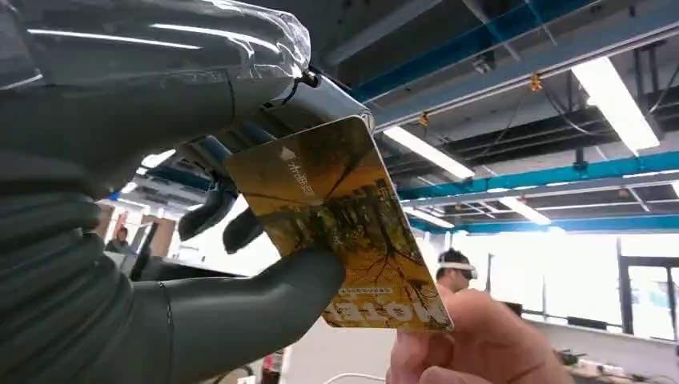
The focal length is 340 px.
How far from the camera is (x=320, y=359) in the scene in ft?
1.340
